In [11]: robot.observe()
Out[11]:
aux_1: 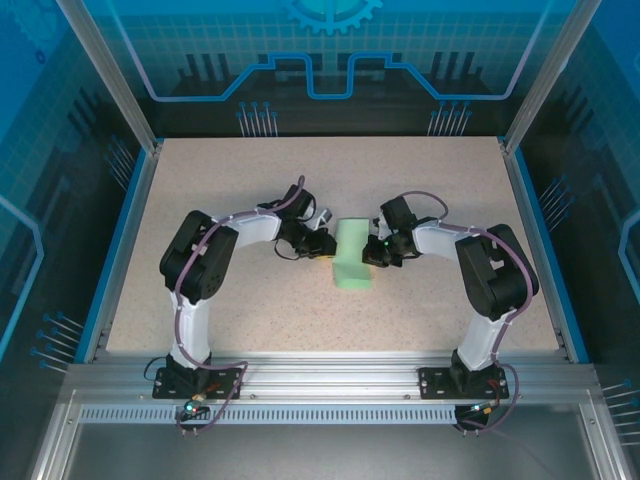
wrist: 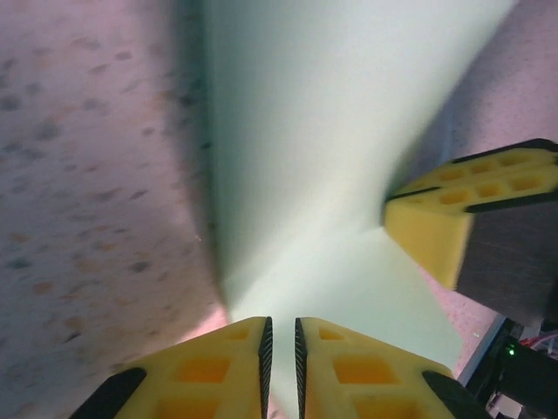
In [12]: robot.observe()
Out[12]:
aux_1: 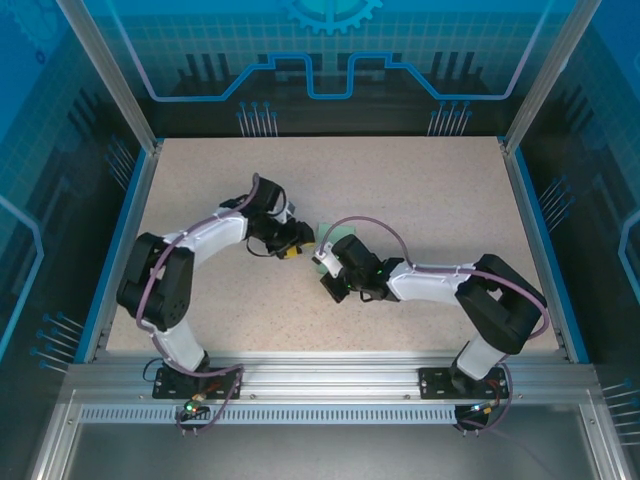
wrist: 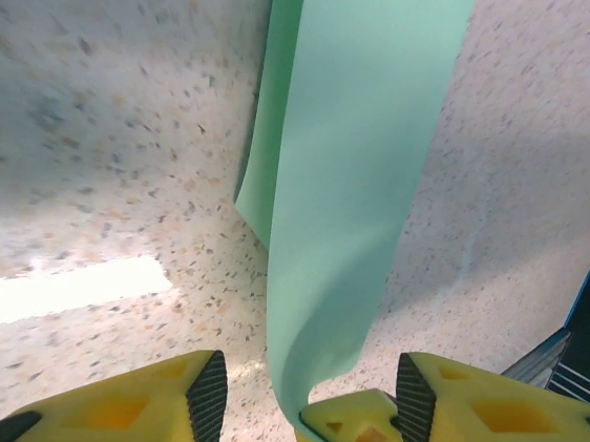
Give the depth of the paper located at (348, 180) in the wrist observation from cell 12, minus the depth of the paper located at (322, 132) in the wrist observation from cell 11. 70 mm
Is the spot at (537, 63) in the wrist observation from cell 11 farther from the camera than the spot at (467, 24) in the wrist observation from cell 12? Yep
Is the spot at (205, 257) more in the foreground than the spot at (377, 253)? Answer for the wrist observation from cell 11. Yep
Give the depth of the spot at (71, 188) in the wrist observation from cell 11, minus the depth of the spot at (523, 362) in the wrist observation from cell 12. -457 mm
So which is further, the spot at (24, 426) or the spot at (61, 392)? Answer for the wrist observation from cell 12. The spot at (61, 392)
